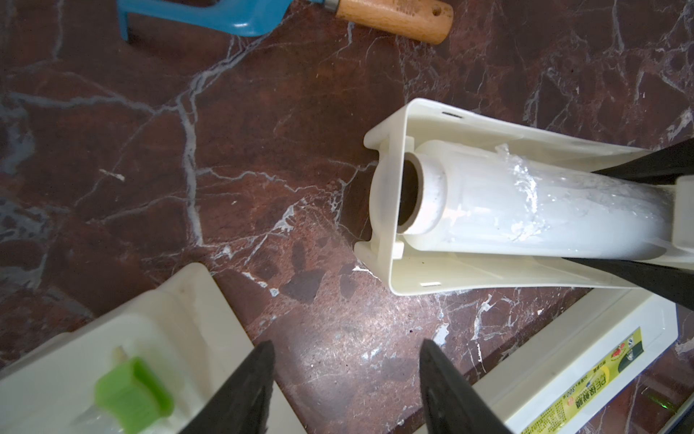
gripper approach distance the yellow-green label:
7 cm
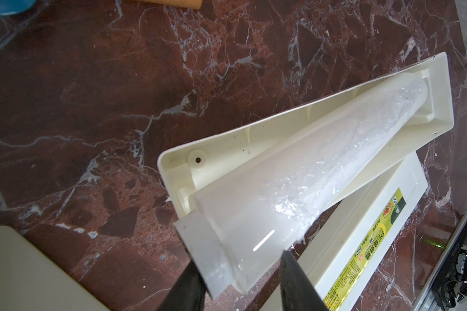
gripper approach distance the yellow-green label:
9 cm
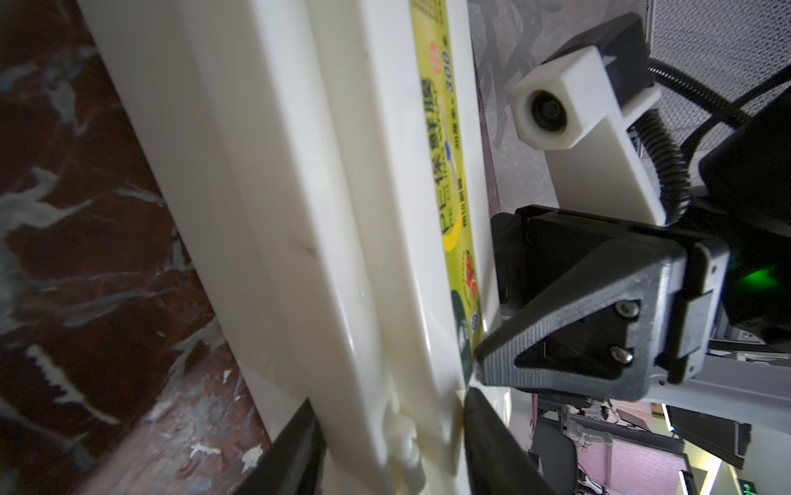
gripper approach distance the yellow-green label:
3 cm
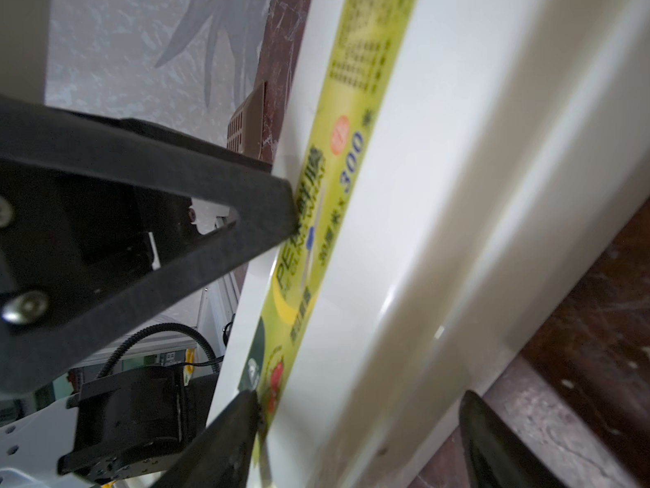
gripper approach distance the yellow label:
1 cm
